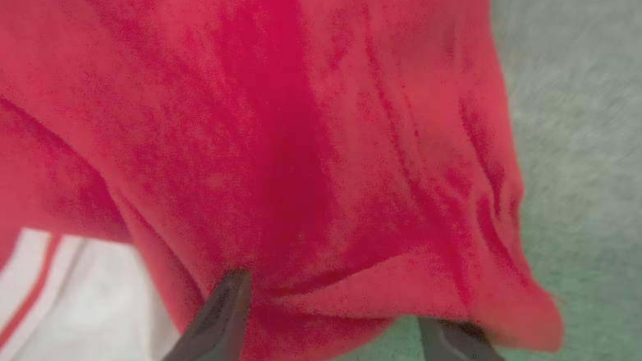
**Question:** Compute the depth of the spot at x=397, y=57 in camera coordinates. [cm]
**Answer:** 9.6cm

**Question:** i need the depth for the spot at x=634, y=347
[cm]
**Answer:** 10.8cm

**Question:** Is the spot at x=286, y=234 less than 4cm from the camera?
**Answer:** no

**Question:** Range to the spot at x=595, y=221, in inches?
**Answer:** 4.2in

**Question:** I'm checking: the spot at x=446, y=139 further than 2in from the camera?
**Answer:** yes

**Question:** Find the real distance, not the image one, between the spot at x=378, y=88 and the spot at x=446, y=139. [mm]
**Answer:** 20mm

